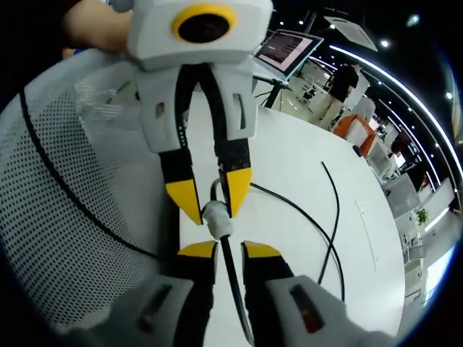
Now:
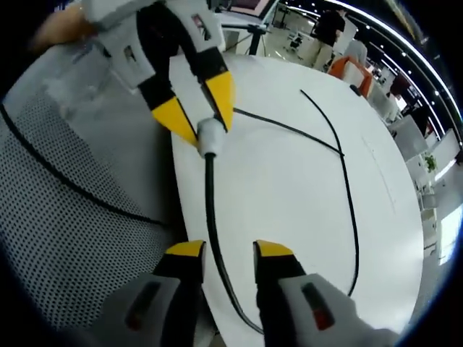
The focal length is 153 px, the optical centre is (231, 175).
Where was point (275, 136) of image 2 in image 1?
[275, 199]
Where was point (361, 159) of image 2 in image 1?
[351, 223]
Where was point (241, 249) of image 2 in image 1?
[227, 295]
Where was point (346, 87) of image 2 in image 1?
[349, 147]
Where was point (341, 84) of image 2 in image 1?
[345, 144]
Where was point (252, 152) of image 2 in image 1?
[252, 212]
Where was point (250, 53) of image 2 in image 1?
[267, 104]
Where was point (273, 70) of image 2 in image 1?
[284, 127]
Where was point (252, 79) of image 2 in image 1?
[264, 135]
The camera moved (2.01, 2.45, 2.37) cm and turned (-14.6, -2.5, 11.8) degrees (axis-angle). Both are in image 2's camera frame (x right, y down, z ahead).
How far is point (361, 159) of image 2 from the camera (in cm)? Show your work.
In image 1: (351, 223)
Lens distortion: too large to triangulate
Depth by eye: about 30.8 cm
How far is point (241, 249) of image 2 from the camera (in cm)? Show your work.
In image 1: (227, 295)
Lens distortion: too large to triangulate
Depth by eye: about 17.7 cm
